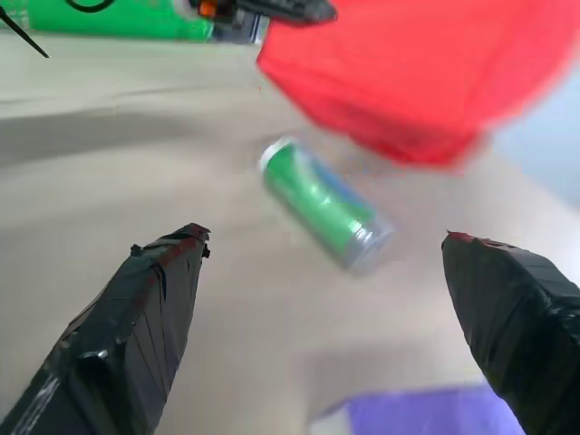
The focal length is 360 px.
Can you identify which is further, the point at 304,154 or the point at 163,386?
the point at 304,154

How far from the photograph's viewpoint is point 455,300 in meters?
0.10

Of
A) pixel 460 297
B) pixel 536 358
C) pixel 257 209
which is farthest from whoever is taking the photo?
pixel 257 209

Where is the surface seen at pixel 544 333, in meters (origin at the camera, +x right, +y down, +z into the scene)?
(0.045, 0.020, 0.062)

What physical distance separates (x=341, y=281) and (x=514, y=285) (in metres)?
0.23

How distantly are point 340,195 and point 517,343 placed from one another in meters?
0.25

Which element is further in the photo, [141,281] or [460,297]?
[460,297]

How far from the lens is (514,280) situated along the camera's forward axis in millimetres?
69

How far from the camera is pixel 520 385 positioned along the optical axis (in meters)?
0.07

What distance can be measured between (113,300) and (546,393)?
78mm

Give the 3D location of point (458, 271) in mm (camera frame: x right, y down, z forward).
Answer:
(45, 14, 92)

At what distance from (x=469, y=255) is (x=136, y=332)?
0.07 metres

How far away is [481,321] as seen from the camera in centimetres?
8.0

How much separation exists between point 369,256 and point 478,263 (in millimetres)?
234

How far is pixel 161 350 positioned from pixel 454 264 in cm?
7.5

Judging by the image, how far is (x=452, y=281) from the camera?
96mm

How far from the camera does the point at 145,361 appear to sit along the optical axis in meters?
0.06

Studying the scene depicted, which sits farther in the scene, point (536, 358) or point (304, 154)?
point (304, 154)

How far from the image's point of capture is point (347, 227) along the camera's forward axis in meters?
0.30

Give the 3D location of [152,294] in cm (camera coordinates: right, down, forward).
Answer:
(-2.5, 1.4, 6.6)

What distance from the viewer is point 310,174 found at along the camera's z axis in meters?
0.33

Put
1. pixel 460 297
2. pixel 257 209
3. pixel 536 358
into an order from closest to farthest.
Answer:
pixel 536 358 → pixel 460 297 → pixel 257 209

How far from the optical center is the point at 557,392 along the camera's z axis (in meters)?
0.06
